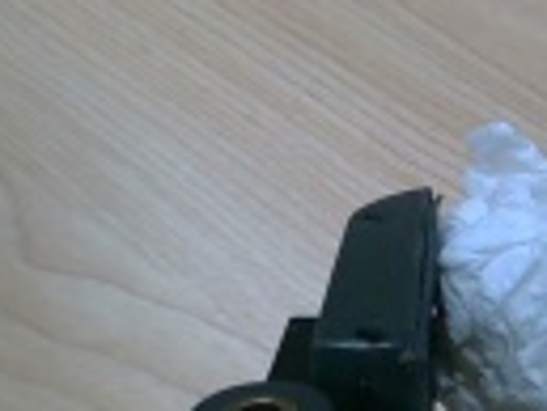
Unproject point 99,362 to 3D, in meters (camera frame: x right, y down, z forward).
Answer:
(-0.032, 0.030, 0.188)

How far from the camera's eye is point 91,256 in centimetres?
20.3

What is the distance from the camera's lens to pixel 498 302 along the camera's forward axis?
8.9 centimetres

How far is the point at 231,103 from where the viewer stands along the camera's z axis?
0.217 meters

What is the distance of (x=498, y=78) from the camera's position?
0.203m

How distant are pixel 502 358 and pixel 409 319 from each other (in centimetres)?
1.8

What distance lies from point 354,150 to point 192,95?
43mm

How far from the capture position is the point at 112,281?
0.198 m

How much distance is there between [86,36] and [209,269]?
3.11 inches

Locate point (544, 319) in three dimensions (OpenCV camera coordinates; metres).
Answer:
(0.026, 0.011, 0.087)

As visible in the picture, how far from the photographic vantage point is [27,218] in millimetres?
213

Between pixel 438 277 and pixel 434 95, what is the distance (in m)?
0.118

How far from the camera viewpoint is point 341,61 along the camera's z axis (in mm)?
216

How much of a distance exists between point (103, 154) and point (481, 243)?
0.139 metres

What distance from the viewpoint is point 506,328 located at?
88mm

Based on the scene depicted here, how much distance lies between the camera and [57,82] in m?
0.234

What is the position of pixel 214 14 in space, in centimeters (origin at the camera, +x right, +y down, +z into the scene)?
(-1.3, -4.7, 23.5)
